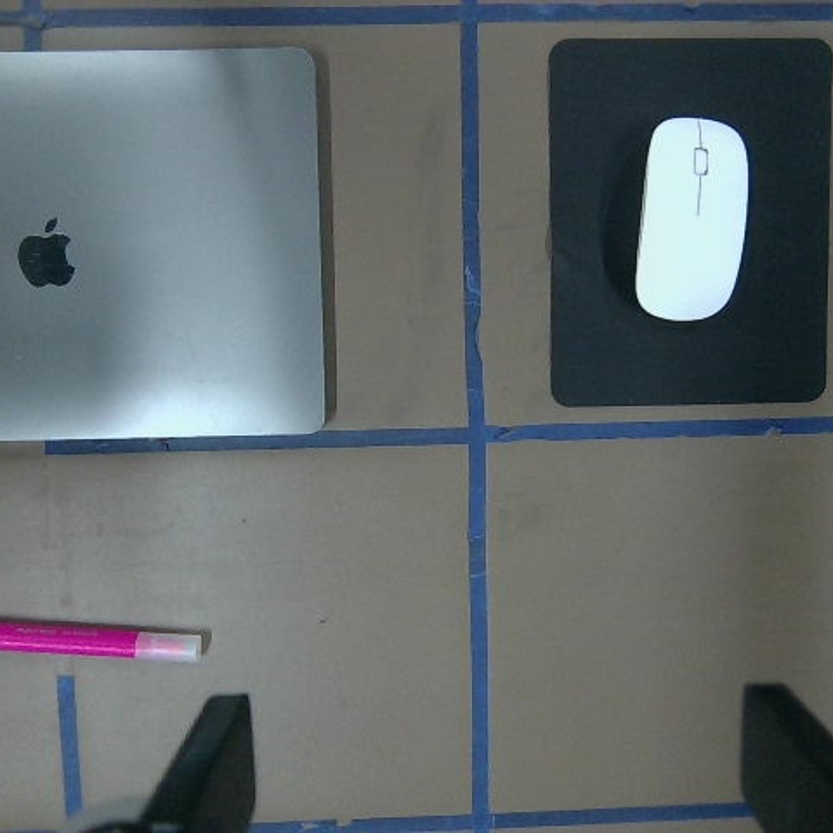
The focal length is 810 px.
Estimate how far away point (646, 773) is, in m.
0.50
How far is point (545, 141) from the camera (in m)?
0.46
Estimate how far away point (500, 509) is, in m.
0.48
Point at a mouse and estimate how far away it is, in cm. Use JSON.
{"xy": [696, 169], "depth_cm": 44.4}
